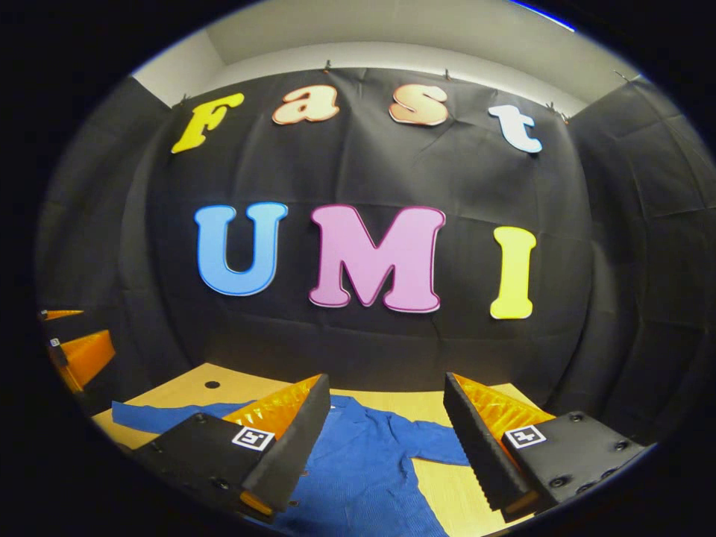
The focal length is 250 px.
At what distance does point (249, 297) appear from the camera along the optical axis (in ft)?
2.148

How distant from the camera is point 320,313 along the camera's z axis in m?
0.640

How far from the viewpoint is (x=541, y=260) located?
0.568 metres

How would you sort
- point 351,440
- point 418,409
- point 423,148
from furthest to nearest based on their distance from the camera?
point 423,148, point 418,409, point 351,440

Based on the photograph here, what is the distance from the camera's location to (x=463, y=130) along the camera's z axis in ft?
2.009

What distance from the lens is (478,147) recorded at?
605mm

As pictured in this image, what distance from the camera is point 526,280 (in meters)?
0.569

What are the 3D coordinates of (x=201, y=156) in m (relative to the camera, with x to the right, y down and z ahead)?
(-0.589, -0.460, 0.639)

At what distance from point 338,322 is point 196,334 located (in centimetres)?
54.5

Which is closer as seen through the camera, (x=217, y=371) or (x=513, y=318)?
(x=513, y=318)

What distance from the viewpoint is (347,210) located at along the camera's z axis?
0.619m

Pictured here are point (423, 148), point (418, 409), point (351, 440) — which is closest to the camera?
point (351, 440)

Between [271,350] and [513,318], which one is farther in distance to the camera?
[271,350]

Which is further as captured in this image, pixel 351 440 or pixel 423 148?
pixel 423 148

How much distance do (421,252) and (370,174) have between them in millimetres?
285

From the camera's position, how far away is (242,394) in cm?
56.9

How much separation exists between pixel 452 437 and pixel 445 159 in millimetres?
846

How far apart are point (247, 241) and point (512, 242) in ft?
2.513

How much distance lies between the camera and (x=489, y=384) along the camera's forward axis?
0.612 meters

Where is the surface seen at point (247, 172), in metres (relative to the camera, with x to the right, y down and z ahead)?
(-0.354, -0.340, 0.639)

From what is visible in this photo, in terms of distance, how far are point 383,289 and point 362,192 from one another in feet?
0.998

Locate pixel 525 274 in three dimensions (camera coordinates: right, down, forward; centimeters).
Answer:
(48.3, 1.8, 56.9)

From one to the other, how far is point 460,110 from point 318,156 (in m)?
0.549
